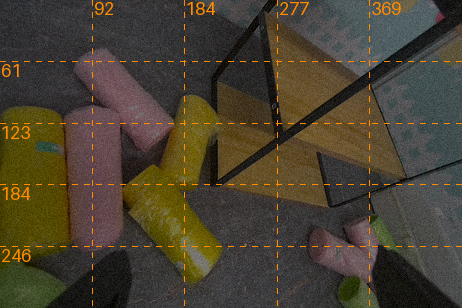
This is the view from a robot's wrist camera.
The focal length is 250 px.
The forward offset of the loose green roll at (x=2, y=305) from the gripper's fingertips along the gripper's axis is 5 centimetres.
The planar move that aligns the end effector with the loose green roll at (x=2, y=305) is 18 centimetres to the left and 10 centimetres down.
